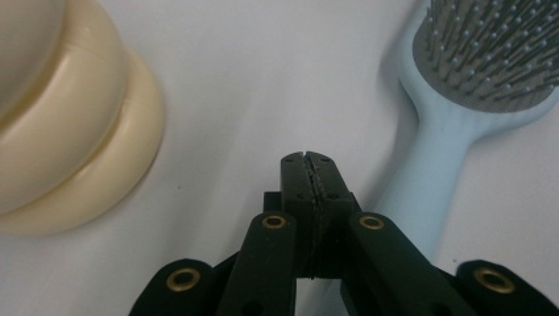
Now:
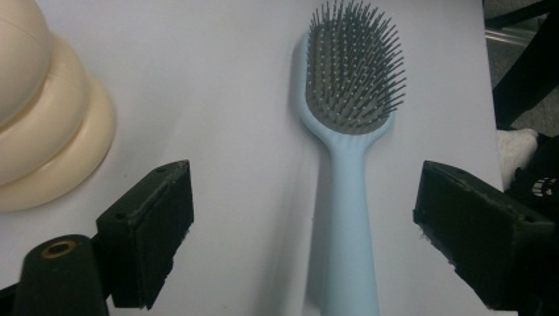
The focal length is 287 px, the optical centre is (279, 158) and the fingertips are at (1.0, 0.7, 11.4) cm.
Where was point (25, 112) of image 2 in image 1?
[33, 99]
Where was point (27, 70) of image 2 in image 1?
[19, 31]
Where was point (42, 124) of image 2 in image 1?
[60, 120]
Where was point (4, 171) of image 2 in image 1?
[15, 190]
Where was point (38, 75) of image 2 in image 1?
[44, 42]
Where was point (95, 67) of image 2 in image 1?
[142, 43]
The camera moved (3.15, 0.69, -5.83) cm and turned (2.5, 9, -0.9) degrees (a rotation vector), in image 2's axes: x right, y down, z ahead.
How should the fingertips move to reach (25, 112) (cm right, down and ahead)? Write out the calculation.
In image 1: (33, 99)
Lens distortion: small
Corrected for the turn = (33, 99) rotated by (-2.5, -9, 0.9) degrees = (-54, 98)
Disparity in x = -54 - 25 = -79 px
Pixels from centre = -54 - 279 = -333 px
Depth = (focal length * move right - pixels from centre * move ahead) / disparity = (287 * 3.15 - (-333) * (-5.83)) / (-79) = (904.05 - 1941.39) / (-79) = -1037.34 / (-79) = 13.1 cm
Right of the camera = (x - centre x) * depth / focal length = (25 - 279) * 13.1 / 287 = -11.6 cm
Down from the camera = (y - centre y) * depth / focal length = (112 - 158) * 13.1 / 287 = -2.1 cm
From the fingertips = (right, down, depth) - fingertips = (-11.6, -2.1, 13.1) - (1.0, 0.7, 11.4) = (-12.6, -2.8, 1.7) cm
Between the fingers? no
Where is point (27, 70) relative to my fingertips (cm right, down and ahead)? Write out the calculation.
In image 1: (19, 31)
Lens distortion: small
Corrected for the turn = (19, 31) rotated by (-2.5, -9, 0.9) degrees = (-68, 20)
Disparity in x = -68 - 27 = -95 px
Pixels from centre = -68 - 279 = -347 px
Depth = (focal length * move right - pixels from centre * move ahead) / disparity = (287 * 3.15 - (-347) * (-5.83)) / (-95) = (904.05 - 2023.01) / (-95) = -1118.96 / (-95) = 11.8 cm
Right of the camera = (x - centre x) * depth / focal length = (27 - 279) * 11.8 / 287 = -10.4 cm
Down from the camera = (y - centre y) * depth / focal length = (70 - 158) * 11.8 / 287 = -3.6 cm
From the fingertips = (right, down, depth) - fingertips = (-10.4, -3.6, 11.8) - (1.0, 0.7, 11.4) = (-11.4, -4.3, 0.4) cm
Between the fingers? no
